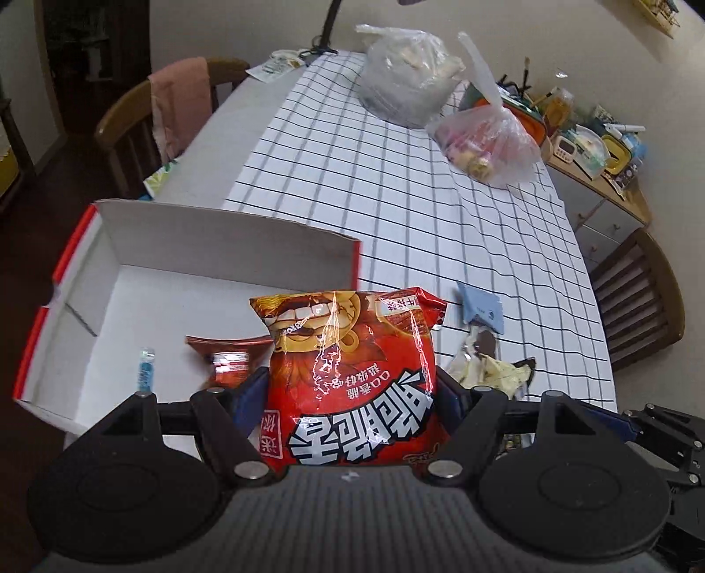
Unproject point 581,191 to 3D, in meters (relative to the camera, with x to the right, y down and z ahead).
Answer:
(0.707, -0.308, 0.785)

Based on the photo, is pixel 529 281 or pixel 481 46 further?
pixel 481 46

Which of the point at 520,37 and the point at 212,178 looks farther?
the point at 520,37

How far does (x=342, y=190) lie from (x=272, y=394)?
16.19 inches

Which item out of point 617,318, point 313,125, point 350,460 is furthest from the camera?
point 617,318

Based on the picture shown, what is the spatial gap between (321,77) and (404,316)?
2.392ft

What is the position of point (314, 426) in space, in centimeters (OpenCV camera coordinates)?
(-1.3, 5.0, 11.7)

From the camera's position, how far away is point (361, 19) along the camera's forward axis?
71.7 cm

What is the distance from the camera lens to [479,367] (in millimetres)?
352

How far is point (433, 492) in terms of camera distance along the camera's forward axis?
53 mm

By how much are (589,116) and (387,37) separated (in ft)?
2.737

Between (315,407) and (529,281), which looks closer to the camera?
(315,407)

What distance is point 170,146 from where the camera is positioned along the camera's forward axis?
67.0cm

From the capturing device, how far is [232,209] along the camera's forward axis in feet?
1.366

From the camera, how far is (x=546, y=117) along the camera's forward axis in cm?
73.6

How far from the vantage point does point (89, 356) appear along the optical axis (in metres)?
0.272

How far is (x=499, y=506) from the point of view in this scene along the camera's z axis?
0.046m

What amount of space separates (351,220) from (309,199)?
6.8cm

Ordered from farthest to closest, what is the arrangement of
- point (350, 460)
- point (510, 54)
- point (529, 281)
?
1. point (510, 54)
2. point (529, 281)
3. point (350, 460)

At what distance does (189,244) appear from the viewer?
1.017ft

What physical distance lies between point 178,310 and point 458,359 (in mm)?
327

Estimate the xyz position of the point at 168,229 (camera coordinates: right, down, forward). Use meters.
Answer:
(-0.181, -0.063, 0.291)

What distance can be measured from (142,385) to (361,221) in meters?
0.352
